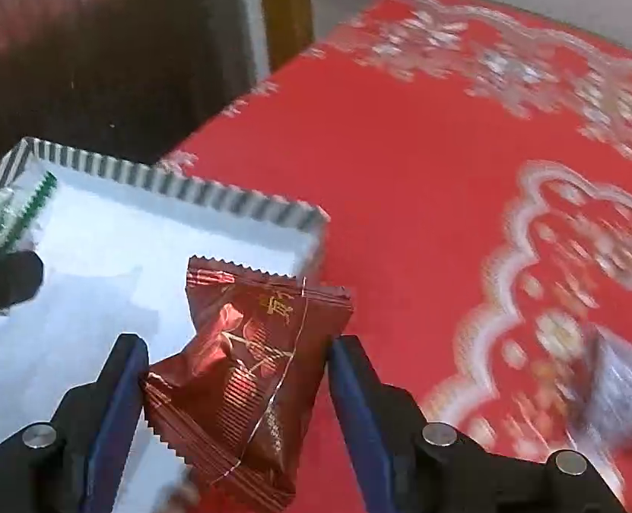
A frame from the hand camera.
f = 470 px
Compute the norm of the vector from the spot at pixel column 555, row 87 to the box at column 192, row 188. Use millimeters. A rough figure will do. roughly 342 millimetres
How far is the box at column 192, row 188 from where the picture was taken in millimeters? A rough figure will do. About 242 millimetres.
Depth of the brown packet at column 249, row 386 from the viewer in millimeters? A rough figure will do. Close to 106 millimetres.
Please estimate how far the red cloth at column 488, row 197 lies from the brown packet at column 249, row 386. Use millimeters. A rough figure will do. Just about 228 millimetres.
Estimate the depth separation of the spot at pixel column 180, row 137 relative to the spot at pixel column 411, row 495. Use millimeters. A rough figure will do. My estimate is 555 millimetres.
